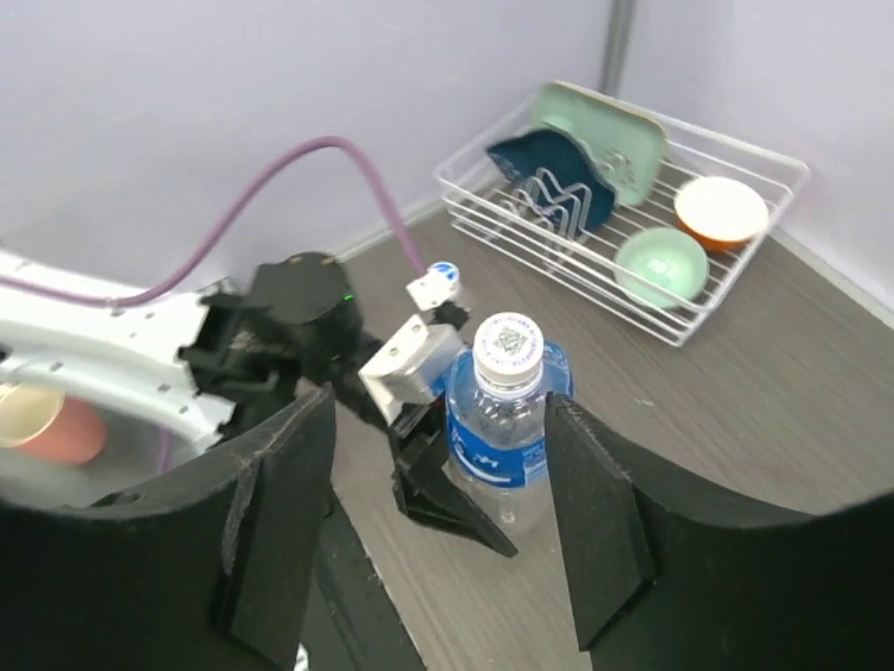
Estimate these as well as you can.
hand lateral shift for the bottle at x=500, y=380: 0.024 m to the right
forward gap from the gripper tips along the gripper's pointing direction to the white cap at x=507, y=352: 0.057 m
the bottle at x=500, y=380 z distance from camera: 0.228 m
